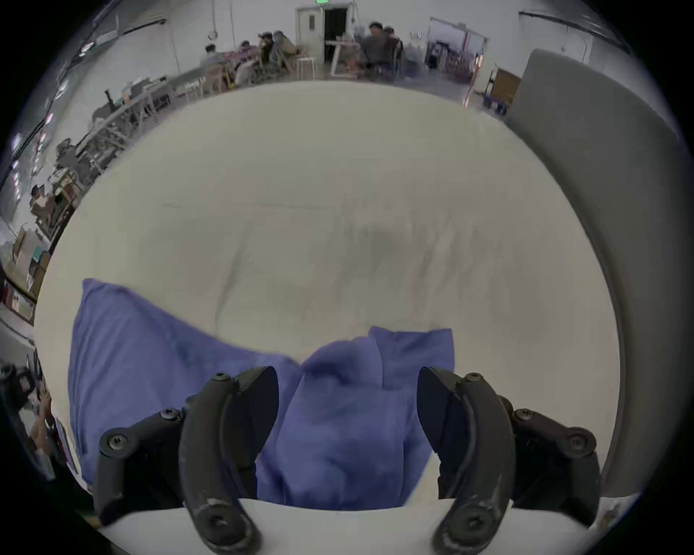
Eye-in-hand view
> What is the depth value of the surface at (175, 251) in cm? Round it.
21
> Who's closer to the camera, the surface at (385, 142) or the surface at (478, 360)?
surface at (478, 360)
> Kindly provide the distance between the surface at (232, 343) and the surface at (364, 256). In cm, please. Round it.
16
> Does the surface at (270, 138) or the surface at (232, 343) sit farther from the camera?
surface at (270, 138)
> depth of the surface at (364, 256)
In cm, please. Round it.
22
> Is distance camera to the surface at (468, 342) smaller than 40 cm? Answer yes or no.
yes
